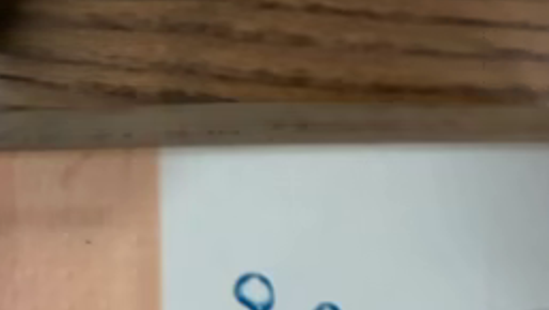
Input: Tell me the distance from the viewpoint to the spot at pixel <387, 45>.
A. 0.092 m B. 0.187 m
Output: A.
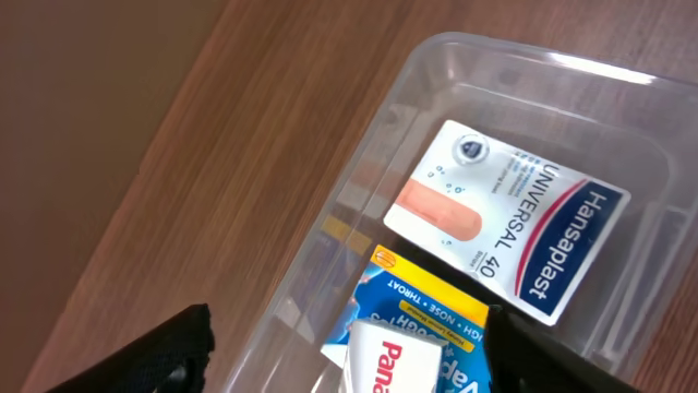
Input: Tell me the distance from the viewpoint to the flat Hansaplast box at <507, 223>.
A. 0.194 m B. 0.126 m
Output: A.
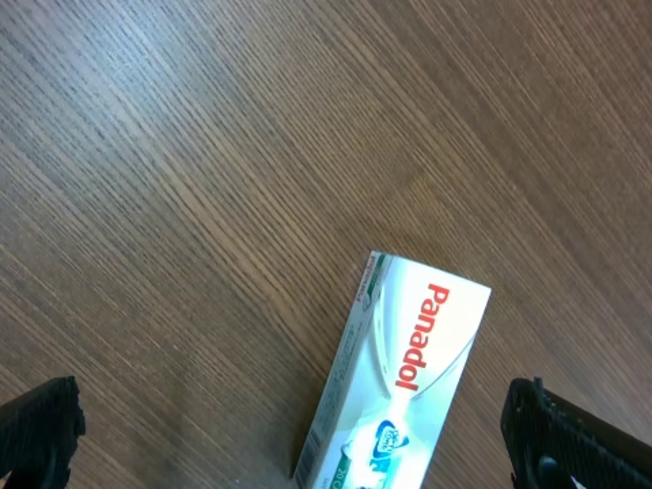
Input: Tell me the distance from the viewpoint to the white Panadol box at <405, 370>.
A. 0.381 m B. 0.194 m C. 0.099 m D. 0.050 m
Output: B.
